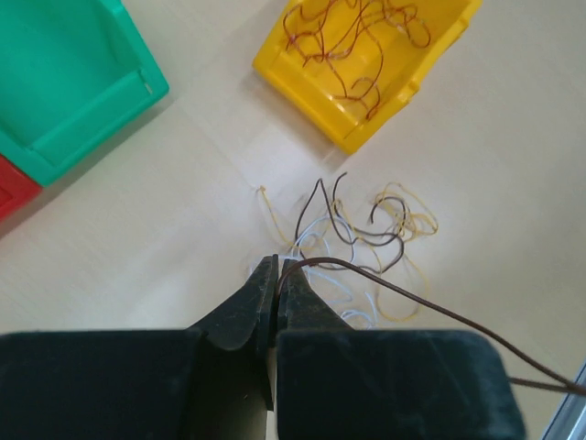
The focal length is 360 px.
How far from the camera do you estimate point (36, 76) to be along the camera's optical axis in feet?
0.931

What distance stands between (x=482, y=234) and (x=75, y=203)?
15.32 inches

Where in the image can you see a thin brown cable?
(412, 293)

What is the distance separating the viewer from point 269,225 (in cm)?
32.2

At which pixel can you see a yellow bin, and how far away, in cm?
(385, 110), 29.2 cm

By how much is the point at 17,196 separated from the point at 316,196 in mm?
230

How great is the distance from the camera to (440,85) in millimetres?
394

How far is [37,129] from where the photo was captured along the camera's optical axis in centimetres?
27.9

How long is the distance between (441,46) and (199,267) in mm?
279

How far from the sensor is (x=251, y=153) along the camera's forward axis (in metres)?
0.326

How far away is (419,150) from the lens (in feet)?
1.229

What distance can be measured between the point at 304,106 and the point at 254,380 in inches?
11.22

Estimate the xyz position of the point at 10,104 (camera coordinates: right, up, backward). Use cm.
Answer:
(-22.2, 9.4, -27.6)

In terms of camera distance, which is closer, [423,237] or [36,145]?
[36,145]

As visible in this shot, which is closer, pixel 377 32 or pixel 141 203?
pixel 141 203

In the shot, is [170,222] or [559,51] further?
[559,51]

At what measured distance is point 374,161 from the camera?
35.9cm

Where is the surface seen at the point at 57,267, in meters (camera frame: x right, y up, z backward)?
(-0.184, -0.032, -0.273)

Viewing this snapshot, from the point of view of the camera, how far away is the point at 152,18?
12.52 inches
